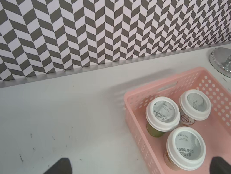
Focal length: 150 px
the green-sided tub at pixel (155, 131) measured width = 71mm.
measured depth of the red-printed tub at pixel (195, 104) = 343mm.
